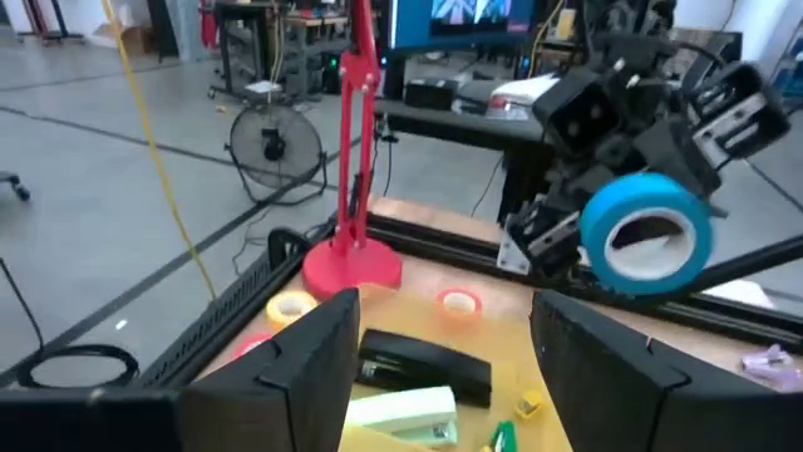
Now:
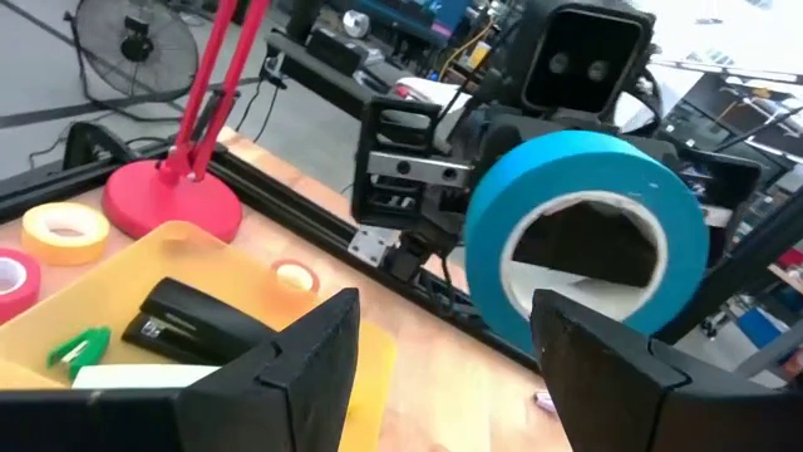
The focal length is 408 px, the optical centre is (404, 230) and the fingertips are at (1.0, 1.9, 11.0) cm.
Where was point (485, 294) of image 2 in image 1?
[605, 275]
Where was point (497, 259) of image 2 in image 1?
[603, 254]
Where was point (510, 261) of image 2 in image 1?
[611, 251]
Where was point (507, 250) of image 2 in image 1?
[607, 248]
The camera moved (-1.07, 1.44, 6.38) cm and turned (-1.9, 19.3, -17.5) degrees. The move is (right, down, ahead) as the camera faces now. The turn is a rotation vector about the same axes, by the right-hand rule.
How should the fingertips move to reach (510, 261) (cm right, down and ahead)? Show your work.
Same point in image 1: (611, 251)
Lens distortion: small
With the camera's turn undone = (611, 251) rotated by (1.9, -19.3, 17.5) degrees = (448, 272)
Parallax in x = 448 - 510 = -62 px
Pixels from centre = 448 - 404 = 44 px
Depth = (focal length * move right - pixels from centre * move ahead) / parallax = (408 * (-1.07) - 44 * 6.38) / (-62) = (-436.56 - 280.72) / (-62) = -717.28 / (-62) = 11.6 cm
Right of the camera = (x - centre x) * depth / focal length = (510 - 404) * 11.6 / 408 = 3.0 cm
Down from the camera = (y - centre y) * depth / focal length = (261 - 230) * 11.6 / 408 = 0.9 cm
Offset = (right, down, depth) - fingertips = (3.0, 0.9, 11.6) - (1.0, 1.9, 11.0) = (2.0, -1.0, 0.6) cm
Would the fingertips close on that exact spot? maybe
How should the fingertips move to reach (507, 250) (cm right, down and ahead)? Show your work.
Same point in image 1: (607, 248)
Lens distortion: small
With the camera's turn undone = (607, 248) rotated by (1.9, -19.3, 17.5) degrees = (446, 268)
Parallax in x = 446 - 507 = -61 px
Pixels from centre = 446 - 404 = 42 px
Depth = (focal length * move right - pixels from centre * move ahead) / parallax = (408 * (-1.07) - 42 * 6.38) / (-61) = (-436.56 - 267.96) / (-61) = -704.52 / (-61) = 11.5 cm
Right of the camera = (x - centre x) * depth / focal length = (507 - 404) * 11.5 / 408 = 2.9 cm
Down from the camera = (y - centre y) * depth / focal length = (250 - 230) * 11.5 / 408 = 0.6 cm
Offset = (right, down, depth) - fingertips = (2.9, 0.6, 11.5) - (1.0, 1.9, 11.0) = (1.9, -1.3, 0.5) cm
Would the fingertips close on that exact spot? maybe
